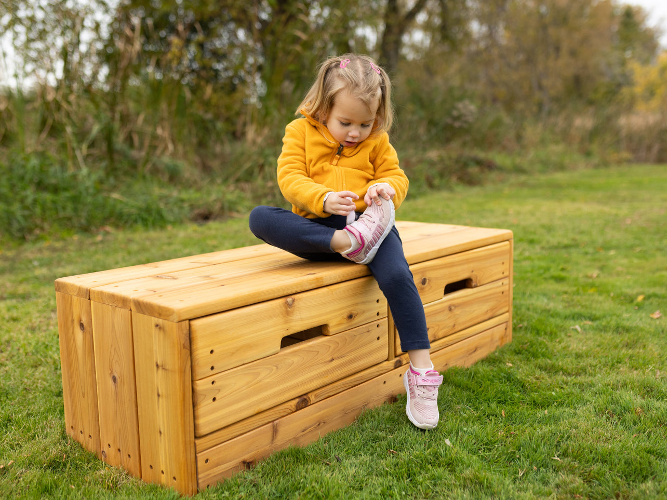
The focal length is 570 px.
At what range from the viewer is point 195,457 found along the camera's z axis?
1.57m

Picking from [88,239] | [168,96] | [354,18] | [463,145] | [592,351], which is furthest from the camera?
[463,145]

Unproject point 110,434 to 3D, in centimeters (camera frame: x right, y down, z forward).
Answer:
(-69, 57, 176)

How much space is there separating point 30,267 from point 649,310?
420 centimetres

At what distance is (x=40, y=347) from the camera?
8.89 ft

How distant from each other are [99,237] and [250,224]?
135 inches

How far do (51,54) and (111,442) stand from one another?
5.27m

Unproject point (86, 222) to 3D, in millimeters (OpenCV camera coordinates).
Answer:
(-2325, -259, 5371)

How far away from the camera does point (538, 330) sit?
2.93 m

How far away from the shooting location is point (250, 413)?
169 centimetres

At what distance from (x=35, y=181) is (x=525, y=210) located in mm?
5234

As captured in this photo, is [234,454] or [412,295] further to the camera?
[412,295]

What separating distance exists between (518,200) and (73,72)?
18.1 ft

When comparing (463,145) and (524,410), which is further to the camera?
(463,145)

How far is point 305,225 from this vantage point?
2.08 m

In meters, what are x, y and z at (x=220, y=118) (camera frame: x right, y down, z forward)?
(-1.50, -1.75, 7.58)

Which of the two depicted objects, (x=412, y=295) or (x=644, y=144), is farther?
(x=644, y=144)

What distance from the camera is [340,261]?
2.16 metres

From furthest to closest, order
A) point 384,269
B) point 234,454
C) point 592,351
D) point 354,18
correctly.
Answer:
point 354,18, point 592,351, point 384,269, point 234,454

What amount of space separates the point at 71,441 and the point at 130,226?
12.7ft

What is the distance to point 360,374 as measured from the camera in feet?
6.79

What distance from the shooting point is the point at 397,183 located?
2.25m

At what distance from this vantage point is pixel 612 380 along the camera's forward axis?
7.46 feet
